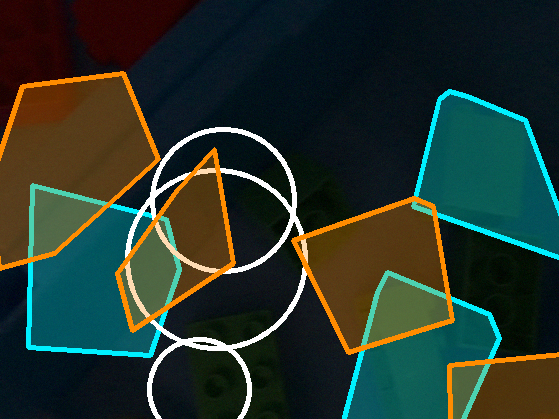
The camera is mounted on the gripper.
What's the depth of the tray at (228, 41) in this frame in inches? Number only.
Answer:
5.2
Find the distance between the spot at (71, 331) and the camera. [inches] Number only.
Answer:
6.2
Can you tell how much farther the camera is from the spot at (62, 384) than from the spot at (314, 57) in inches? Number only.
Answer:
1.3
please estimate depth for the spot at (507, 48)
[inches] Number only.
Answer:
7.7
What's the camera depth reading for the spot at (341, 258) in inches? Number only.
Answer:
9.2
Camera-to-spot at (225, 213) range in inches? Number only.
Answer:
9.1
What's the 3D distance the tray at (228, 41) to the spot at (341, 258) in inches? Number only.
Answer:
4.8
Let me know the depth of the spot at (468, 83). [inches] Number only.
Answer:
8.9
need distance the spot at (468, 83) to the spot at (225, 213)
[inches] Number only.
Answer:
4.4
